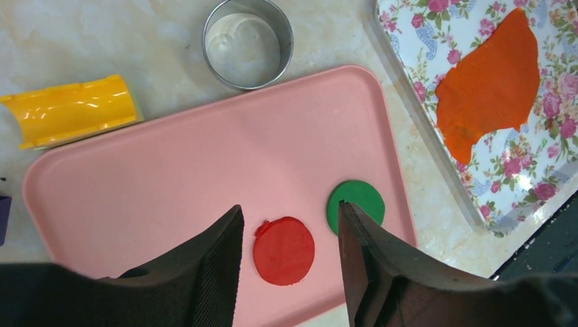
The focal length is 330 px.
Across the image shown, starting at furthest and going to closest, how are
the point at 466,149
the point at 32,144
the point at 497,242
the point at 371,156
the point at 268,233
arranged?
the point at 497,242, the point at 466,149, the point at 371,156, the point at 268,233, the point at 32,144

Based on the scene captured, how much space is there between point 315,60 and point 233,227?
21.7 cm

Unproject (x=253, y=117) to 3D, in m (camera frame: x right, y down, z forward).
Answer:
(-0.031, -0.040, 0.290)

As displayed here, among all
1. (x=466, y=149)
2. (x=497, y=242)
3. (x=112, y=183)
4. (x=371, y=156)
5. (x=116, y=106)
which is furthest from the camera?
(x=497, y=242)

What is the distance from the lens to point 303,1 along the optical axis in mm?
292

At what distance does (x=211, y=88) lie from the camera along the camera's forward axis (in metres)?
0.280

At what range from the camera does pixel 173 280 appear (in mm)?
66

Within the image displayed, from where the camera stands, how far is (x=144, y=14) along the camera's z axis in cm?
26.2

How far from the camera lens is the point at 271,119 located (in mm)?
294

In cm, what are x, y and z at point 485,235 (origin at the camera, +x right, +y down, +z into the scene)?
(22.8, 8.3, 37.3)

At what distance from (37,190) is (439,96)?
1.203 feet

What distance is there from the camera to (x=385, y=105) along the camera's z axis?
0.307 metres

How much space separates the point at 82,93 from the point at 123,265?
145 mm

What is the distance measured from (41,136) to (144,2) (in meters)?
0.130

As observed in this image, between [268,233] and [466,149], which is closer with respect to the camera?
[268,233]

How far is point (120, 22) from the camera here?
25.8 centimetres

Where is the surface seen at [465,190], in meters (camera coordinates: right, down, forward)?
(0.194, 0.030, 0.356)

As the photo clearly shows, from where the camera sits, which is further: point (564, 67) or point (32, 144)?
point (564, 67)

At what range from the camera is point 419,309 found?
6.4 cm

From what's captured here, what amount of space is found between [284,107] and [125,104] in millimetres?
128

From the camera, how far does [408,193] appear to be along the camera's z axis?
33.9cm

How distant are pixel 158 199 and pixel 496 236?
0.372 meters

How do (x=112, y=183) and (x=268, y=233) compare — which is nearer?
(x=112, y=183)
